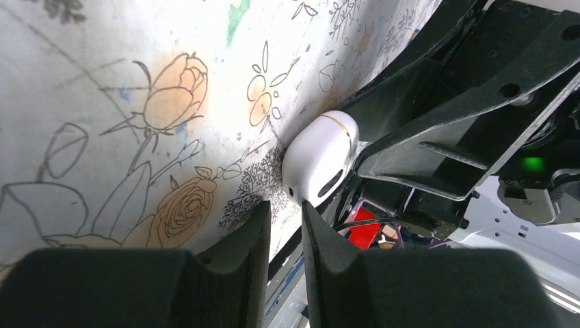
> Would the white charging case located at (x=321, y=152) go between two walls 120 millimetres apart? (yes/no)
Yes.
